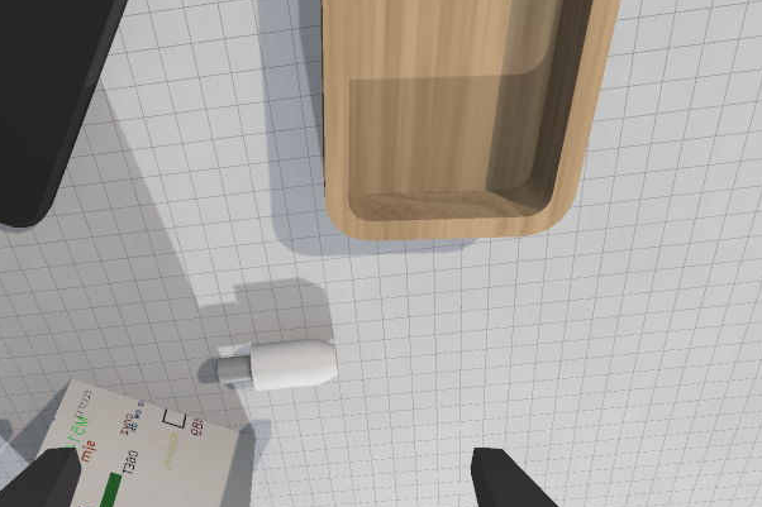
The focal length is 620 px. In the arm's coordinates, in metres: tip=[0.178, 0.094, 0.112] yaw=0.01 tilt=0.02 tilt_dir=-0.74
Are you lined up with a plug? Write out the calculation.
Plug: pixel (281, 364)
Spot straight below the gripper: (282, 282)
Gap right in the image ≈ -0.001 m
Gap up in the image ≈ -0.024 m
Image right, in the arm's axes = (cos(yaw), sin(yaw)) = (cos(0.01), sin(0.01)) = (1.000, 0.010)
Image up, in the arm's axes = (-sin(yaw), cos(yaw)) = (-0.010, 1.000)
Move = gap right × image right + gap up × image up = -0.001 × (1.000, 0.010) + (-0.024) × (-0.010, 1.000) = (-0.001, -0.024) m
New position = tip + move = (0.178, 0.094) + (-0.001, -0.024) = (0.177, 0.070) m
Length of the move = √((-0.001)² + (-0.024)²) = 0.024 m
Lined up (within 0.02 m)? 0.024 ≥ 0.02, so no
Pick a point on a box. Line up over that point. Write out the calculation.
Box: pixel (149, 492)
Spot straight below the gripper: (282, 282)
Gap right in the image ≈ -0.047 m
Gap up in the image ≈ -0.059 m
Image right, in the arm's axes = (cos(yaw), sin(yaw)) = (cos(0.01), sin(0.01)) = (1.000, 0.010)
Image up, in the arm's axes = (-sin(yaw), cos(yaw)) = (-0.010, 1.000)
Move = gap right × image right + gap up × image up = -0.047 × (1.000, 0.010) + (-0.059) × (-0.010, 1.000) = (-0.046, -0.059) m
New position = tip + move = (0.178, 0.094) + (-0.046, -0.059) = (0.132, 0.035) m
Length of the move = √((-0.046)² + (-0.059)²) = 0.075 m
Already lined up (within 0.02 m)? 0.075 ≥ 0.02, so no
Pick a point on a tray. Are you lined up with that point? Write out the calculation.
Tray: pixel (460, 100)
Spot straight below the gripper: (282, 282)
Gap right in the image ≈ 0.051 m
Gap up in the image ≈ 0.063 m
Image right, in the arm's axes = (cos(yaw), sin(yaw)) = (cos(0.01), sin(0.01)) = (1.000, 0.010)
Image up, in the arm's axes = (-sin(yaw), cos(yaw)) = (-0.010, 1.000)
Move = gap right × image right + gap up × image up = 0.051 × (1.000, 0.010) + 0.063 × (-0.010, 1.000) = (0.050, 0.064) m
New position = tip + move = (0.178, 0.094) + (0.050, 0.064) = (0.228, 0.158) m
Length of the move = √(0.050² + 0.064²) = 0.081 m
Lined up (within 0.02 m)? 0.081 ≥ 0.02, so no
